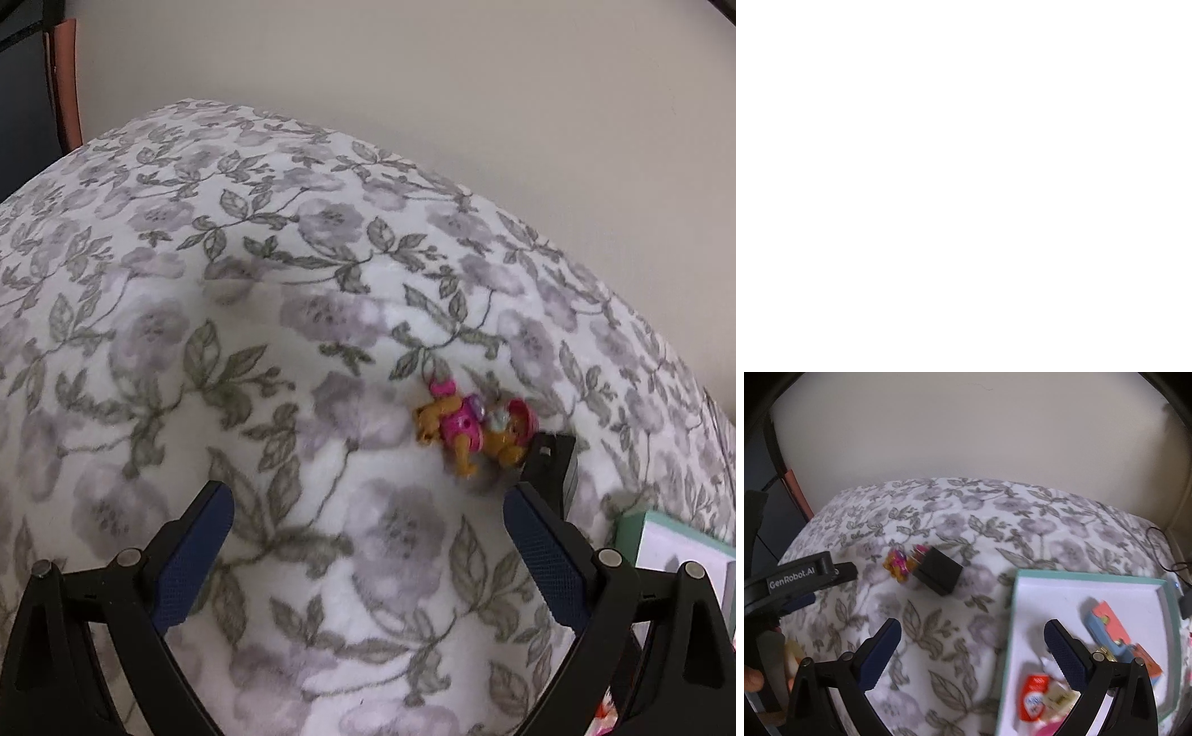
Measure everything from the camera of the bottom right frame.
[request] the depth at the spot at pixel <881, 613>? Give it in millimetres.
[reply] 211 mm.
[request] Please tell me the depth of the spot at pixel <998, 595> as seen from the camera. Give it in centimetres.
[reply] 21.2 cm.
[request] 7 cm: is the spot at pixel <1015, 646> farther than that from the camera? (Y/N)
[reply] Y.
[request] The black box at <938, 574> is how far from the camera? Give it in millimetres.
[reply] 199 mm.
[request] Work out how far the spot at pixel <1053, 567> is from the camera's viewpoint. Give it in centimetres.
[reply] 22.2 cm.
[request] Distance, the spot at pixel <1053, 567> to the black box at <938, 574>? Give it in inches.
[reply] 6.1 in.
